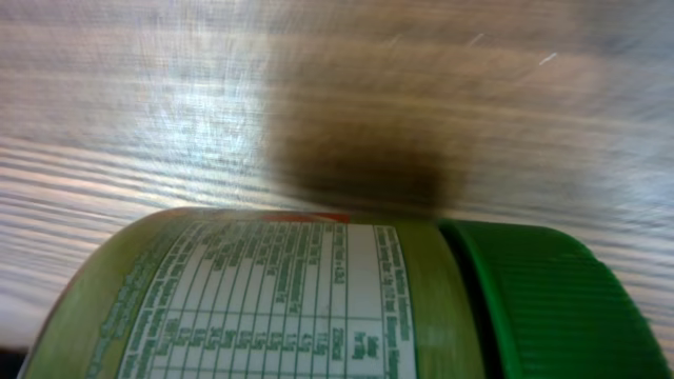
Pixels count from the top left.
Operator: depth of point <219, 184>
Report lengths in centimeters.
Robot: 11.5
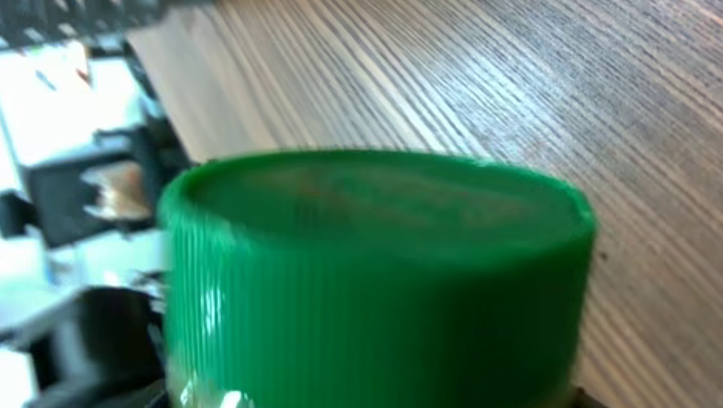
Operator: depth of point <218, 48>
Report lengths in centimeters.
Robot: 38.6
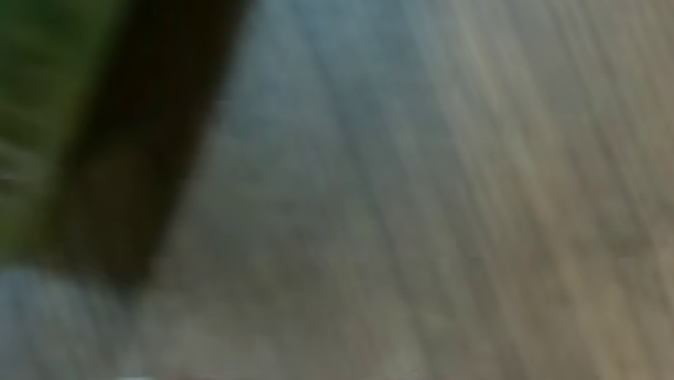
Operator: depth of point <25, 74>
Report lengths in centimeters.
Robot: 8.4
